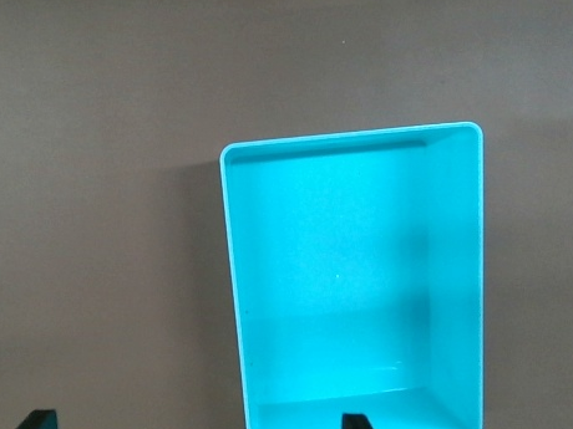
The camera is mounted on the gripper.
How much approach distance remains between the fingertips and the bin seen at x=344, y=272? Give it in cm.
about 39.0 centimetres
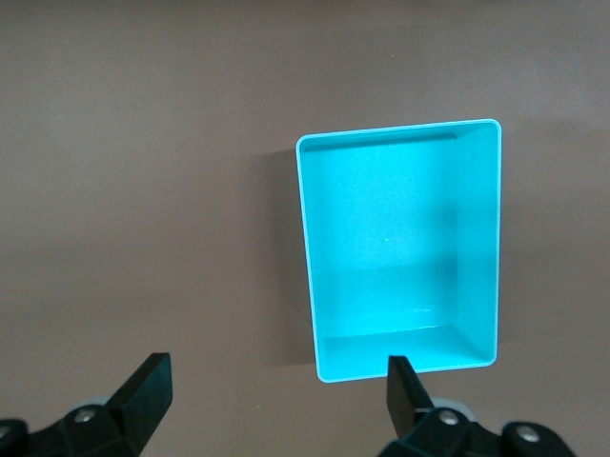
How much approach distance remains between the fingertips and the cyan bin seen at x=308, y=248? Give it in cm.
about 30.9 centimetres
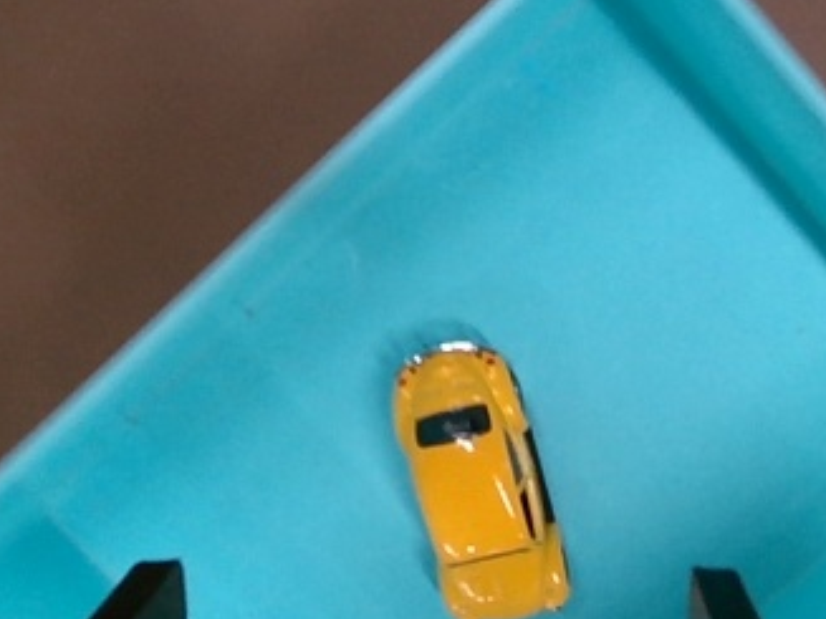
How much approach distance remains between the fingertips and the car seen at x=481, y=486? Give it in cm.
about 16.8 centimetres
